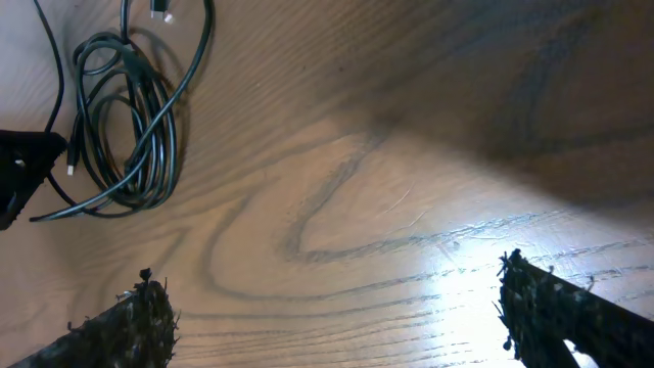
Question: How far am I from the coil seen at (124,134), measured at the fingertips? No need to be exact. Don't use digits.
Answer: Twenty-nine centimetres.

